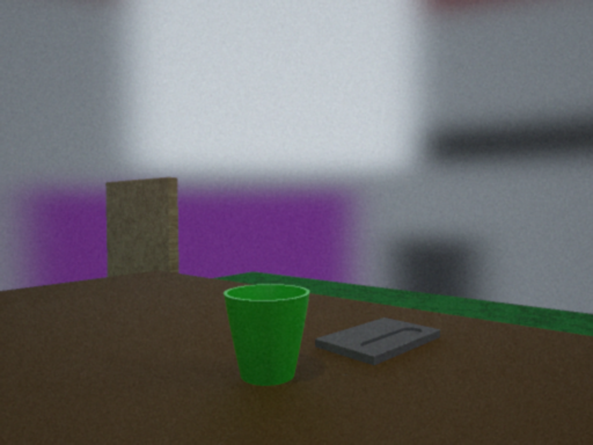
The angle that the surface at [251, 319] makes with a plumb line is 10 degrees.
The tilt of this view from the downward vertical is 88 degrees.
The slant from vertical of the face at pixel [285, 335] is 11 degrees.
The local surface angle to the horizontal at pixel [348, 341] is 1 degree.
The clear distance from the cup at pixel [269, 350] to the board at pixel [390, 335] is 2.5 inches.
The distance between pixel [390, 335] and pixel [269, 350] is 7.7 inches.
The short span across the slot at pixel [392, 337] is 1.0 inches.
